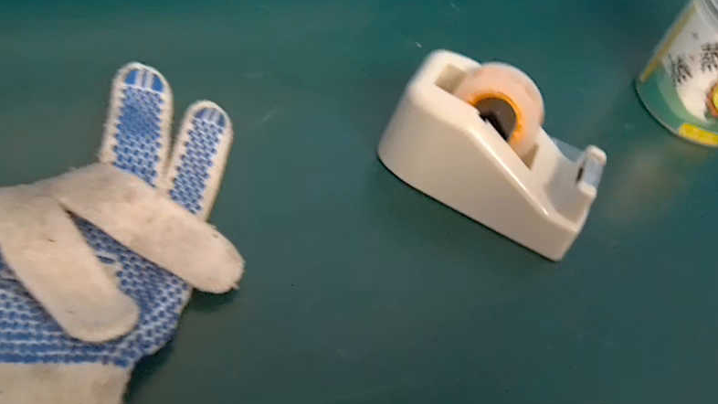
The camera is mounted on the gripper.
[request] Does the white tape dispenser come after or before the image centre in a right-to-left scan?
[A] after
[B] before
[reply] B
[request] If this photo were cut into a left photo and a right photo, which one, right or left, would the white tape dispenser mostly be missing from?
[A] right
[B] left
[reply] B
